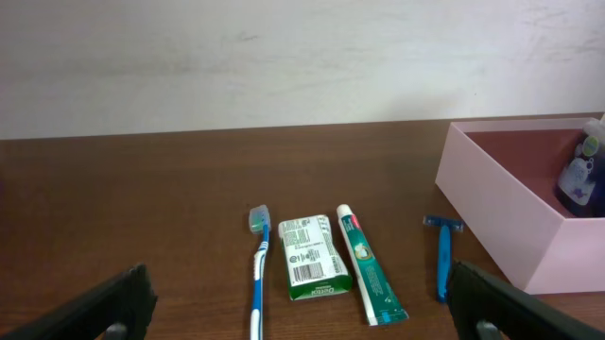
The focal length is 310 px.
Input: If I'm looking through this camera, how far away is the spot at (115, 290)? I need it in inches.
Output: Around 3.0 in.
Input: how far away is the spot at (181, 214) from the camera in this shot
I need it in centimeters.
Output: The depth is 39.3 cm.
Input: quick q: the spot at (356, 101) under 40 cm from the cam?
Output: no
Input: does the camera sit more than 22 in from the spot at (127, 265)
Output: no
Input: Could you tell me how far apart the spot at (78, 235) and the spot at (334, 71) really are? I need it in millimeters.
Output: They're about 478 mm apart.
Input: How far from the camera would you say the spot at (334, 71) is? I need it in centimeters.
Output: 58.6 cm, roughly.
